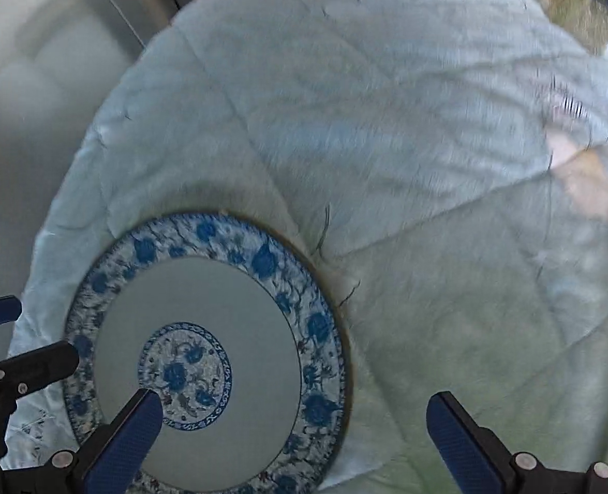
Input: Which of the spot at pixel [296, 378] and the spot at pixel [344, 182] is at the greater distance from the camera? Answer in a sentence.
Output: The spot at pixel [344, 182], it's more distant.
Input: depth of the blue-and-white patterned plate seen at [239, 302]
Answer in a sentence.
Output: It's 6.5 inches away.
Input: The spot at pixel [156, 266] is how far from the camera? Answer in a sentence.
Output: The camera is 7.2 inches from the spot at pixel [156, 266].
